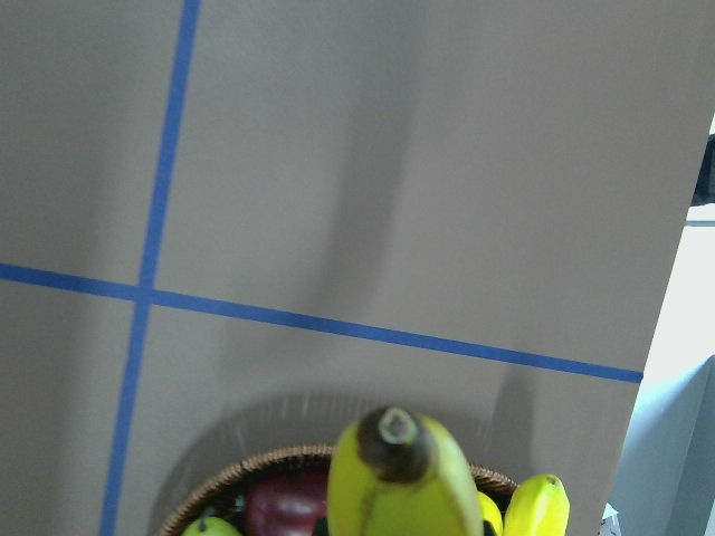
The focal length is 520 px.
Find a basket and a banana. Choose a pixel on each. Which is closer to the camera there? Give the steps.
Basket: pixel (219, 491), depth ≈ 33.5 cm
Banana: pixel (400, 480), depth ≈ 13.3 cm
Depths: 13.3 < 33.5
Closer: banana
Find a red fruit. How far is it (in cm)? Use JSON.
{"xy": [286, 501], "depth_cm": 32.4}
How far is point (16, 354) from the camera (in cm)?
32.9
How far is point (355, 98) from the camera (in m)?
0.353
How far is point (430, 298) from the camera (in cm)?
38.8
